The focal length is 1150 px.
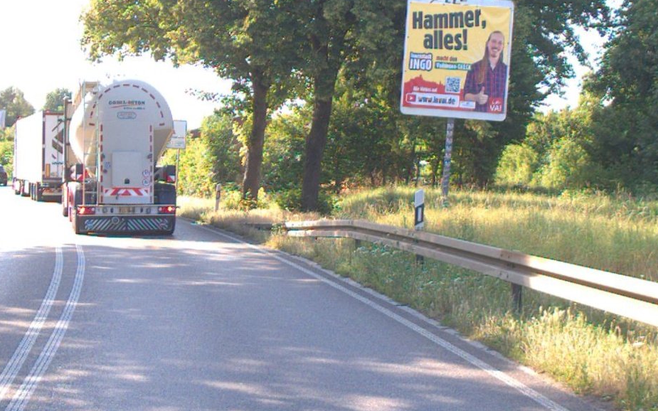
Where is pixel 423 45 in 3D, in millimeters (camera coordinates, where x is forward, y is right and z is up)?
(27853, 2268, 3666)

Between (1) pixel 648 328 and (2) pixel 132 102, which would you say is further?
(2) pixel 132 102

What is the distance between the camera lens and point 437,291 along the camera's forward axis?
1348cm

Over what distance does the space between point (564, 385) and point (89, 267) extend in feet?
37.7

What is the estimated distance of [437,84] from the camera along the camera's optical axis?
91.4ft

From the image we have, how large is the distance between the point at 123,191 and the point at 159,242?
2.24 metres

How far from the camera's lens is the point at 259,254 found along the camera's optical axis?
22.3m

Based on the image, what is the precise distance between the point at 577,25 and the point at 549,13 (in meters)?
10.1

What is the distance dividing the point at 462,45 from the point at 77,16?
1219 cm

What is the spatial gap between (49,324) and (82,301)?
2182 mm

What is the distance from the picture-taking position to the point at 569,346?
9.38m

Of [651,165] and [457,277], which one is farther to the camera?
[651,165]

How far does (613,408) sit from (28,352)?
16.0ft

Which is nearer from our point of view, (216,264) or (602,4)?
(216,264)

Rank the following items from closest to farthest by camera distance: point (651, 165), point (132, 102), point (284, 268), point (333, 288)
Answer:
point (333, 288), point (284, 268), point (132, 102), point (651, 165)

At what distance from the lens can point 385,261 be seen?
56.9 feet

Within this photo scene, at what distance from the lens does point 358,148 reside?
49.0m

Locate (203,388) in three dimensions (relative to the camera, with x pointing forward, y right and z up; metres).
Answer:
(8.41, -0.92, -1.28)

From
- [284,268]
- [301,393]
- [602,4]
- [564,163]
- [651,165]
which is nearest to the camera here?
[301,393]

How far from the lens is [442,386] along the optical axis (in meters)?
8.71

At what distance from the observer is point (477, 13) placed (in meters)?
27.8

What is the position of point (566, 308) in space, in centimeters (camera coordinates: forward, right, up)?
(1199, 241, -100)

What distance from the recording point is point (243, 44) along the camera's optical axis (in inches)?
1153
